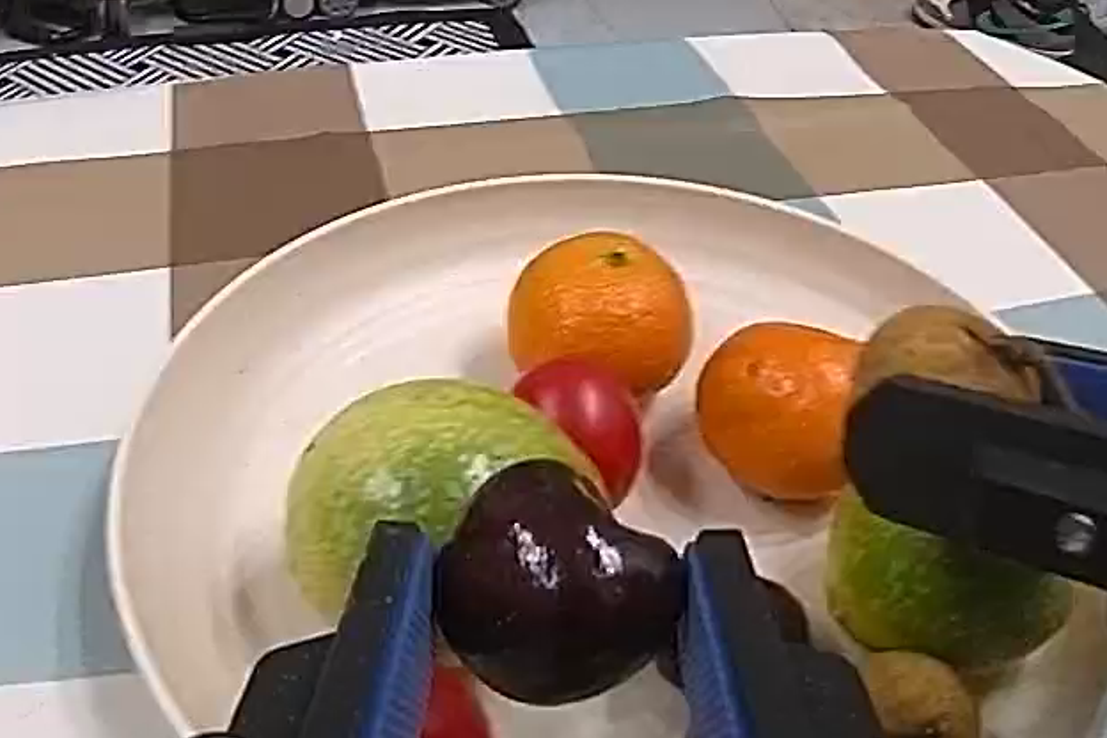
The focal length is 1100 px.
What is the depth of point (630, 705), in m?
0.182
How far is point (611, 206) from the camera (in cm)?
27.9
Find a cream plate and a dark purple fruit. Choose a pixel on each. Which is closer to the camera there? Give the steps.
Cream plate: pixel (384, 295), depth: about 25.7 cm
Dark purple fruit: pixel (561, 600), depth: about 11.1 cm
Compare the depths: 11.1 < 25.7
Closer: dark purple fruit
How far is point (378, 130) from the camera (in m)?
0.349
